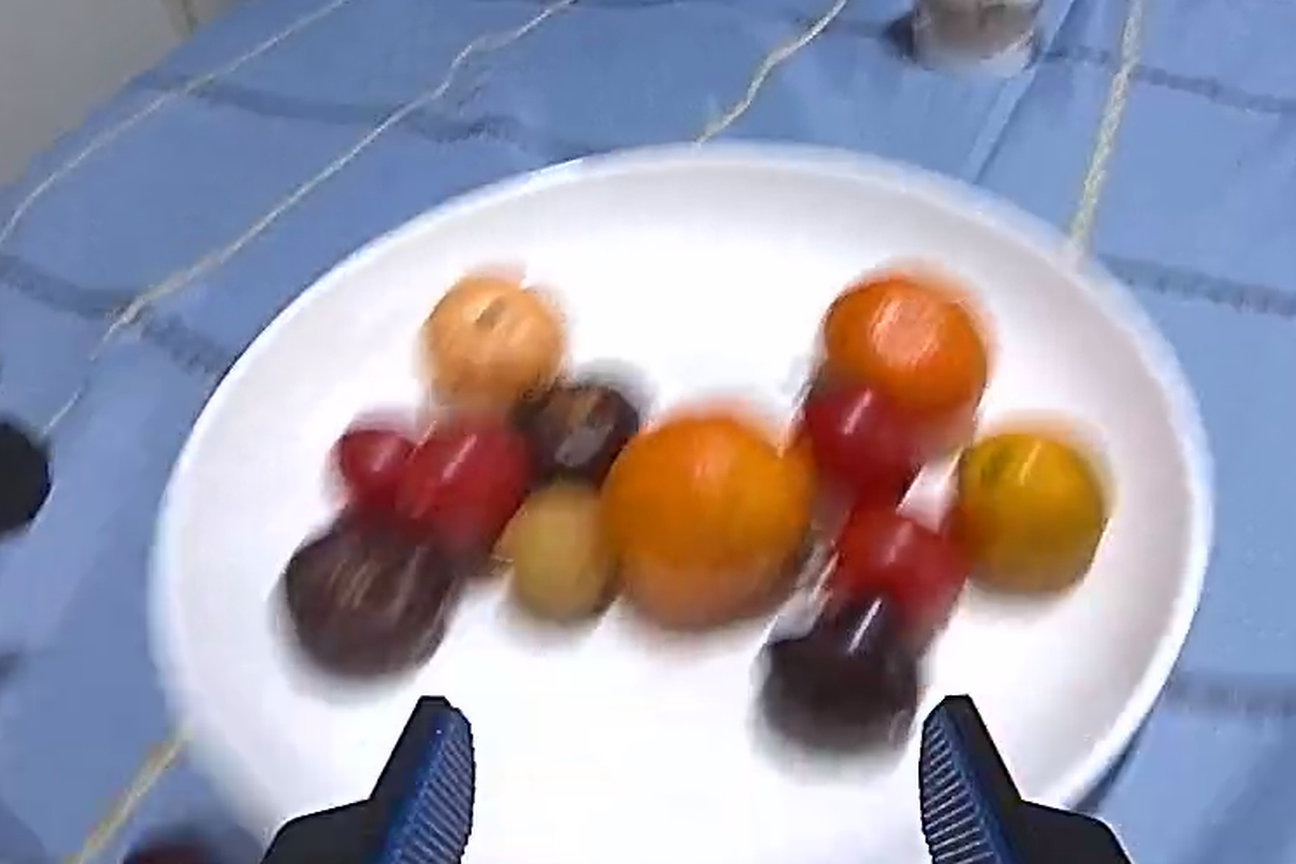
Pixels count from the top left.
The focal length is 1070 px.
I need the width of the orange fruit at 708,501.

about 0.045 m

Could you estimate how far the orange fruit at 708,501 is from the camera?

about 0.223 m

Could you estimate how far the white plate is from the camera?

about 0.210 m

